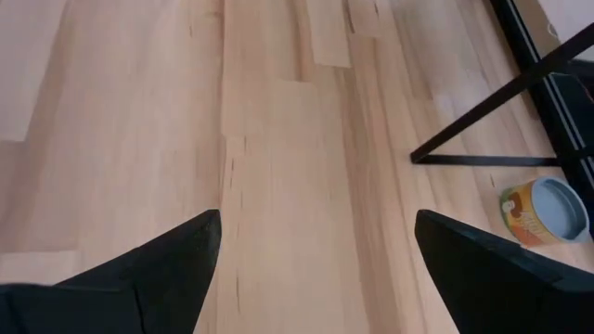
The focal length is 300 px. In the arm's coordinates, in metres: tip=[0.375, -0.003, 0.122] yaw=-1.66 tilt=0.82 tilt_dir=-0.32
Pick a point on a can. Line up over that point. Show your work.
Can: pixel (543, 209)
Going straight down, the gripper lands at: (266, 266)
Error right in the picture ≈ 0.259 m
Error up in the picture ≈ 0.057 m
Picture right, in the arm's axes = (cos(yaw), sin(yaw)) = (cos(-1.66), sin(-1.66)) = (-0.089, -0.996)
Picture up, in the arm's axes = (-sin(yaw), cos(yaw)) = (0.996, -0.089)
Move = error right × picture right + error up × picture up = 0.259 × (-0.089, -0.996) + 0.057 × (0.996, -0.089) = (0.034, -0.263) m
Target = tip + move = (0.375, -0.003) + (0.034, -0.263) = (0.409, -0.266) m
Distance to move = √(0.034² + (-0.263)²) = 0.265 m
Lined up to begin with (within 0.02 m)? 0.265 ≥ 0.02, so no
